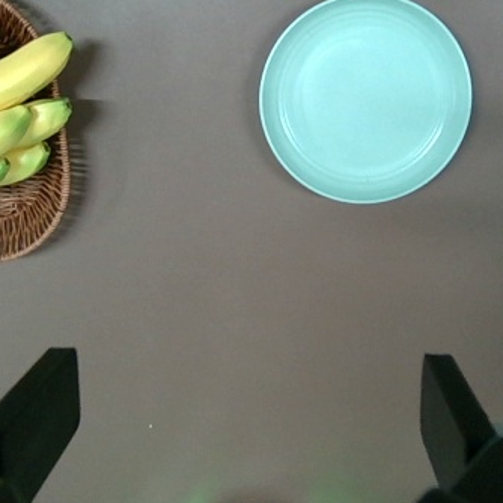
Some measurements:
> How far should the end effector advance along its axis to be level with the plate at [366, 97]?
about 16.2 in
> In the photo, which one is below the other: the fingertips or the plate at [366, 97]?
the fingertips
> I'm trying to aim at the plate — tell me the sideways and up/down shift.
right 3.4 in, then up 3.7 in
